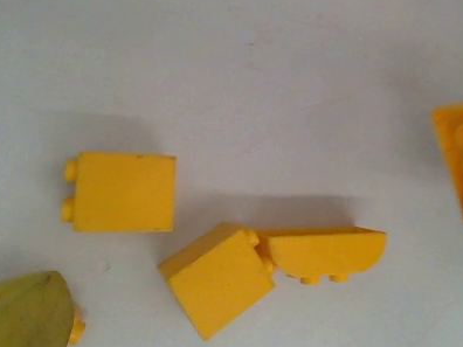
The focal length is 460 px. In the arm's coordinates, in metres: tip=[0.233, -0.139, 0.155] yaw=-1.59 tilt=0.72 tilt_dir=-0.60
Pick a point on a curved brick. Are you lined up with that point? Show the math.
Curved brick: at (327, 251)
Going straight down, the gripper lands at: (173, 233)
Error right in the picture: about 0.065 m
Error up in the picture: about -0.010 m
Picture right, in the arm's axes = (cos(yaw), sin(yaw)) = (cos(-1.59), sin(-1.59)) = (-0.019, -1.000)
Picture up, in the arm's axes = (-sin(yaw), cos(yaw)) = (1.000, -0.019)
Move = error right * picture right + error up * picture up = 0.065 * (-0.019, -1.000) + (-0.010) * (1.000, -0.019) = (-0.011, -0.065) m
New position = tip + move = (0.233, -0.139) + (-0.011, -0.065) = (0.222, -0.204) m
Length of the move = sqrt((-0.011)^2 + (-0.065)^2) = 0.066 m
Lined up (within 0.02 m)? 0.066 >= 0.02, so no
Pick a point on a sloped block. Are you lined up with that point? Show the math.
Sloped block: at (218, 278)
Going straight down, the gripper lands at: (173, 233)
Error right in the picture: about 0.013 m
Error up in the picture: about -0.017 m
Picture right, in the arm's axes = (cos(yaw), sin(yaw)) = (cos(-1.59), sin(-1.59)) = (-0.019, -1.000)
Picture up, in the arm's axes = (-sin(yaw), cos(yaw)) = (1.000, -0.019)
Move = error right * picture right + error up * picture up = 0.013 * (-0.019, -1.000) + (-0.017) * (1.000, -0.019) = (-0.017, -0.013) m
New position = tip + move = (0.233, -0.139) + (-0.017, -0.013) = (0.216, -0.152) m
Length of the move = sqrt((-0.017)^2 + (-0.013)^2) = 0.021 m
Lined up (within 0.02 m)? 0.021 >= 0.02, so no
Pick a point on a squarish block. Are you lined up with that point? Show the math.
Squarish block: at (122, 191)
Going straight down, the gripper lands at: (173, 233)
Error right in the picture: about -0.026 m
Error up in the picture: about 0.020 m
Picture right, in the arm's axes = (cos(yaw), sin(yaw)) = (cos(-1.59), sin(-1.59)) = (-0.019, -1.000)
Picture up, in the arm's axes = (-sin(yaw), cos(yaw)) = (1.000, -0.019)
Move = error right * picture right + error up * picture up = -0.026 * (-0.019, -1.000) + 0.020 * (1.000, -0.019) = (0.020, 0.026) m
New position = tip + move = (0.233, -0.139) + (0.020, 0.026) = (0.253, -0.113) m
Length of the move = sqrt(0.020^2 + 0.026^2) = 0.033 m
Lined up (within 0.02 m)? 0.033 >= 0.02, so no
